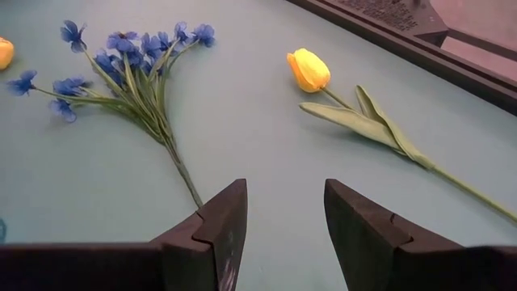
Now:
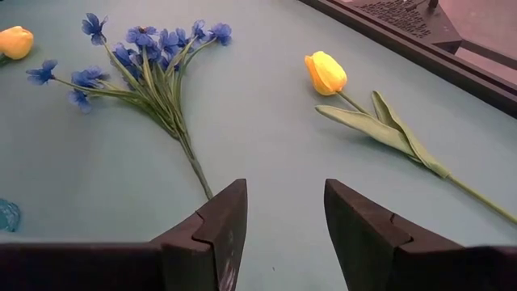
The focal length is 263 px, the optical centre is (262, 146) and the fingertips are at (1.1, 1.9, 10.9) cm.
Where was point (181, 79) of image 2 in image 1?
[164, 83]
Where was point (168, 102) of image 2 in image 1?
[152, 107]
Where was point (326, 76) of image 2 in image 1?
[309, 73]
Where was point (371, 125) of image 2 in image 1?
[356, 120]
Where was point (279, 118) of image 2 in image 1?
[264, 117]
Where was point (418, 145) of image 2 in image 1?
[402, 138]
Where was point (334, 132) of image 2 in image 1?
[319, 129]
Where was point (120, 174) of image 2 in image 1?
[107, 182]
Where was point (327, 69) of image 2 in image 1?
[310, 67]
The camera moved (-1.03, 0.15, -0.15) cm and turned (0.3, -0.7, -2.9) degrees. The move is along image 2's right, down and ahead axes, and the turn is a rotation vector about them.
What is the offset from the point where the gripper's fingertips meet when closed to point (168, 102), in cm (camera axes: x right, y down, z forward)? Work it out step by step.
Same point in image 1: (152, 107)
Lens distortion: small
Without the rotation = (152, 107) rotated by (-0.3, 0.7, 2.9) degrees = (158, 103)
Disparity in x = 158 - 168 = -10 px
Pixels from centre = 158 - 262 = -104 px
Depth = (focal length * move right - pixels from centre * move ahead) / disparity = (263 * (-1.03) - (-104) * (-0.15)) / (-10) = (-270.89 - 15.6) / (-10) = -286.49 / (-10) = 28.6 cm
Right of the camera = (x - centre x) * depth / focal length = (168 - 262) * 28.6 / 263 = -10.2 cm
Down from the camera = (y - centre y) * depth / focal length = (102 - 146) * 28.6 / 263 = -4.8 cm
From the fingertips = (right, down, depth) - fingertips = (-10.2, -4.8, 28.6) - (1.1, 1.9, 10.9) = (-11.3, -6.7, 17.7) cm
Between the fingers? no
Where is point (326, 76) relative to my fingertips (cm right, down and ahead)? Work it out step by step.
Same point in image 1: (309, 73)
Lens distortion: small
Without the rotation = (309, 73) rotated by (-0.3, 0.7, 2.9) degrees = (316, 77)
Disparity in x = 316 - 326 = -10 px
Pixels from centre = 316 - 262 = 54 px
Depth = (focal length * move right - pixels from centre * move ahead) / disparity = (263 * (-1.03) - 54 * (-0.15)) / (-10) = (-270.89 - (-8.1)) / (-10) = -262.79 / (-10) = 26.3 cm
Right of the camera = (x - centre x) * depth / focal length = (326 - 262) * 26.3 / 263 = 6.4 cm
Down from the camera = (y - centre y) * depth / focal length = (76 - 146) * 26.3 / 263 = -7.0 cm
From the fingertips = (right, down, depth) - fingertips = (6.4, -7.0, 26.3) - (1.1, 1.9, 10.9) = (5.3, -8.9, 15.4) cm
Between the fingers? no
